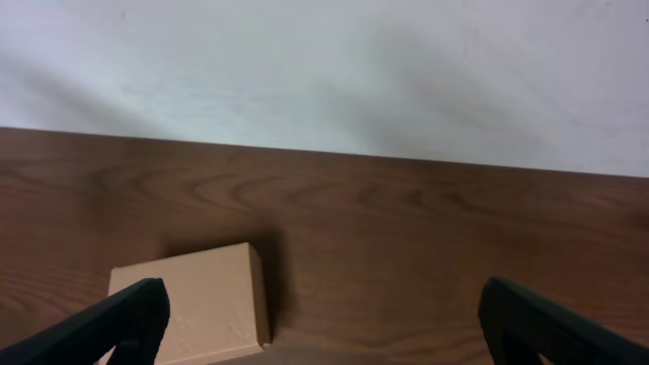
### The box seen at (217, 329) sideways from the fingers: how far? In cm, please.
left by 13.4cm

### Ignoring left-right and up-down, how far ahead of the fingers along the gripper's pointing direction is the box seen at (217, 329)? In cm, please.
22.8cm

### Vertical offset of the box seen at (217, 329) w.r.t. gripper axis, gripper frame. In cm, please.
down by 27.3cm

